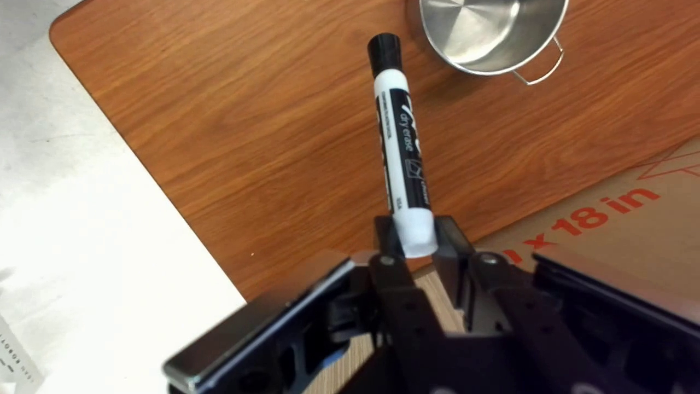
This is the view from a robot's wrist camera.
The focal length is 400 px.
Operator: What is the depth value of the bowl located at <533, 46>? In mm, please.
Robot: Maybe 284 mm.
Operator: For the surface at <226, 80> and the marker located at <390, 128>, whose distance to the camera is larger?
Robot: The surface at <226, 80> is the more distant one.
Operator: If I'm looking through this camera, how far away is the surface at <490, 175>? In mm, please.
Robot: The camera is 368 mm from the surface at <490, 175>.
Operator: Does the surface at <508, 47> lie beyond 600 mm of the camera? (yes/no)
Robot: no
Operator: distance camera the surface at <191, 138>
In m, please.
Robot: About 0.344 m.
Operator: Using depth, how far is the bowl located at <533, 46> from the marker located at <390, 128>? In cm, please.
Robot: ~17.3 cm
